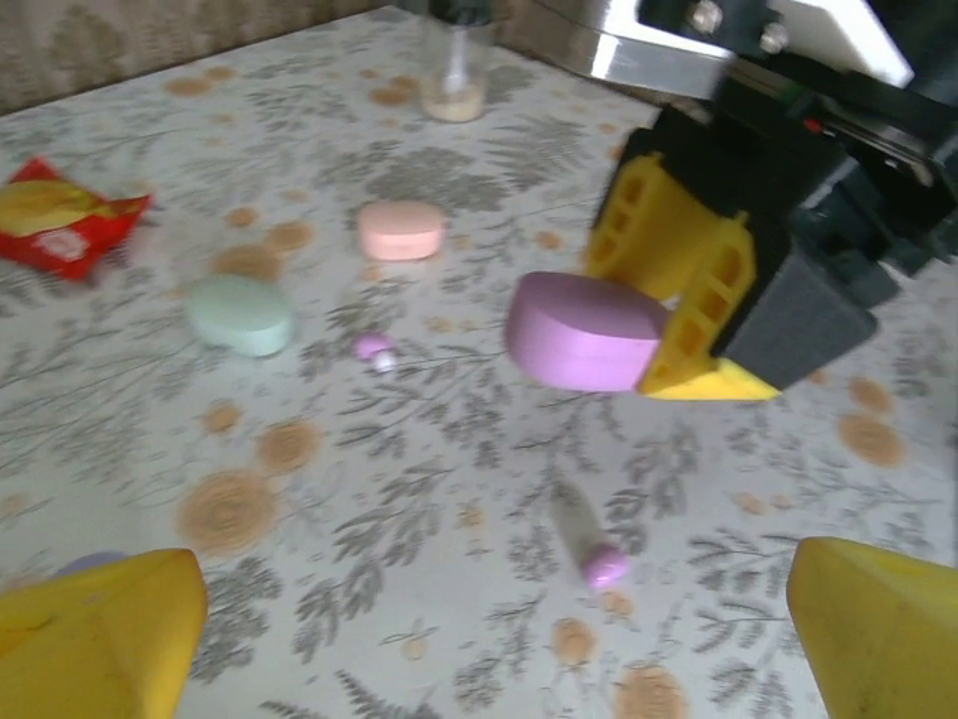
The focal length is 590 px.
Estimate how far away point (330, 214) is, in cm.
42.5
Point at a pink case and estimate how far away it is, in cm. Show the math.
Position in the image: (397, 231)
Edge pixels: (358, 230), (443, 230)
Apparent span = 443 - 358 = 85 px
True span ≈ 5.6 cm
Depth = focal length * true span / apparent span = 590 * 5.6 / 85 = 38.9 cm
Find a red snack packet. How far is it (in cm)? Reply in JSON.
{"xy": [57, 225], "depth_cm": 33.7}
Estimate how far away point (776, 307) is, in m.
0.154
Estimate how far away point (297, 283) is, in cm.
37.0
